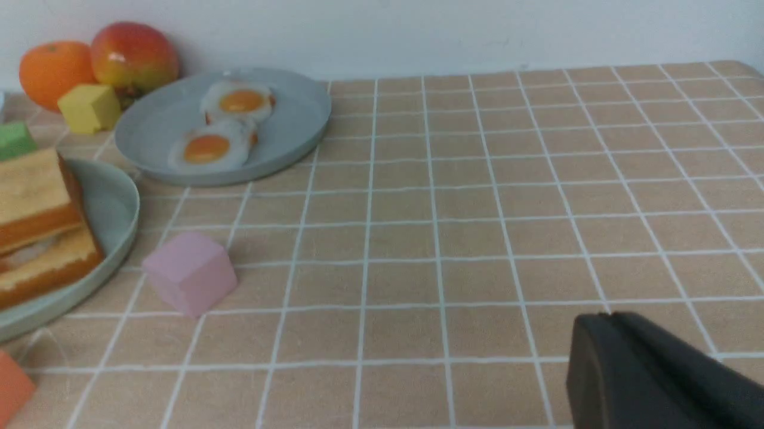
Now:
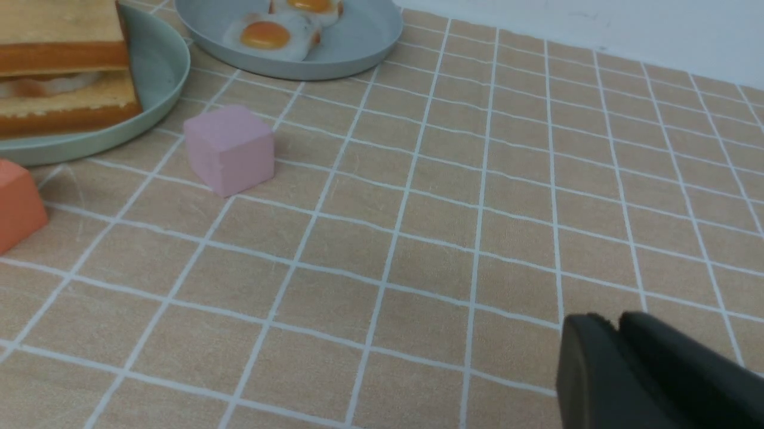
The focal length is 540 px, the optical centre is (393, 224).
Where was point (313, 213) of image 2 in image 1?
[281, 310]
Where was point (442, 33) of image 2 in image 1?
[371, 95]
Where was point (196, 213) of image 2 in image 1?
[172, 341]
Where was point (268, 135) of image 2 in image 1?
[222, 252]
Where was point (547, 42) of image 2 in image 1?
[470, 75]
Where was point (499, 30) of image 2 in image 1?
[423, 77]
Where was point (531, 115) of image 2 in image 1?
[469, 153]
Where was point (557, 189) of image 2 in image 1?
[506, 220]
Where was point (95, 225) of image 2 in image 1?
[81, 380]
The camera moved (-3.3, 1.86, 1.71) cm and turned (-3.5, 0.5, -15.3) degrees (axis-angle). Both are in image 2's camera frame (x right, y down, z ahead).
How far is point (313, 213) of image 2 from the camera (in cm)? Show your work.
In image 1: (281, 310)
Lens distortion: small
Without the rotation = (281, 310) rotated by (3.5, -0.5, 15.3) degrees = (263, 244)
Parallax in x = 263 - 313 = -50 px
Pixels from centre = 263 - 393 = -130 px
Depth = (focal length * move right - pixels from centre * move ahead) / parallax = (540 * (-3.3) - (-130) * 1.71) / (-50) = (-1782 - (-222.3)) / (-50) = -1559.7 / (-50) = 31.2 cm
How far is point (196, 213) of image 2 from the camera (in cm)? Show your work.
In image 1: (172, 341)
Lens distortion: small
Without the rotation = (172, 341) rotated by (3.5, -0.5, 15.3) degrees = (150, 245)
Parallax in x = 150 - 196 = -46 px
Pixels from centre = 150 - 393 = -243 px
Depth = (focal length * move right - pixels from centre * move ahead) / parallax = (540 * (-3.3) - (-243) * 1.71) / (-46) = (-1782 - (-415.53)) / (-46) = -1366.47 / (-46) = 29.7 cm
